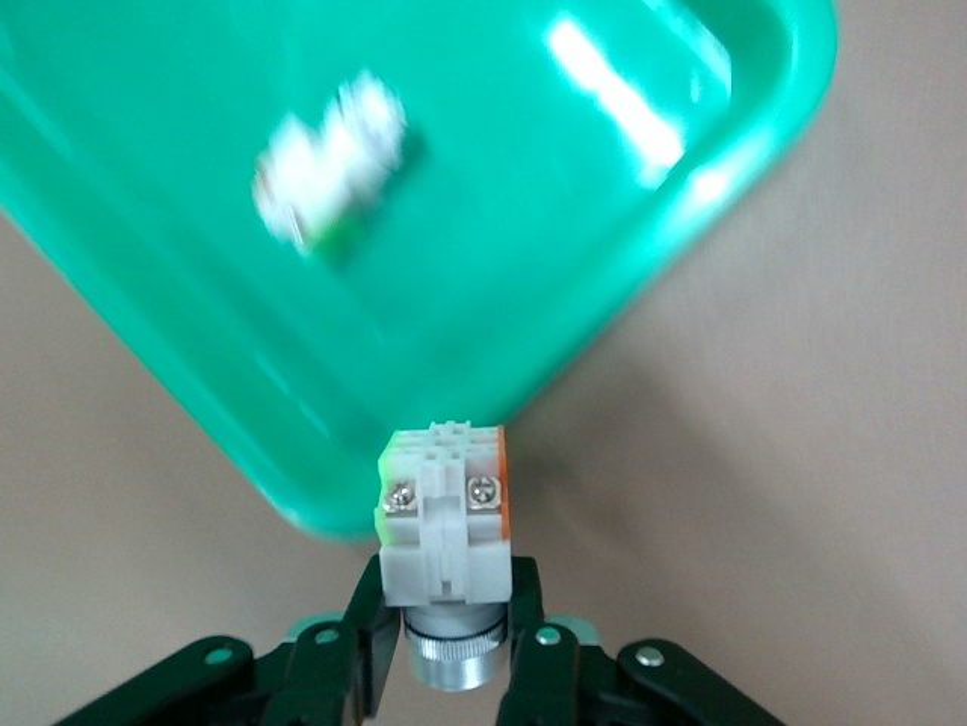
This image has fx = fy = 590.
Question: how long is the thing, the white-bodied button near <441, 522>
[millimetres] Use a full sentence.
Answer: In the real world, the longest dimension of the white-bodied button near <441, 522> is about 62mm.

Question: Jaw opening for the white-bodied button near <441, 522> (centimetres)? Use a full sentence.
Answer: To fit around the white-bodied button near <441, 522>, the fingers should spread 2.8cm.

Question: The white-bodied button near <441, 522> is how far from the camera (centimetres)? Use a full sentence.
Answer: The camera sees the white-bodied button near <441, 522> at a depth of 12.6cm.

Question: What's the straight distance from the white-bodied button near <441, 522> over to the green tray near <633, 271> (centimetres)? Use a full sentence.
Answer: The actual distance between the white-bodied button near <441, 522> and the green tray near <633, 271> is close to 10.9cm.

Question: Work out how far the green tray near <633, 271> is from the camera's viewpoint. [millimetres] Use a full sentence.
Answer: Relative to the camera, the green tray near <633, 271> sits at a depth of 192mm.

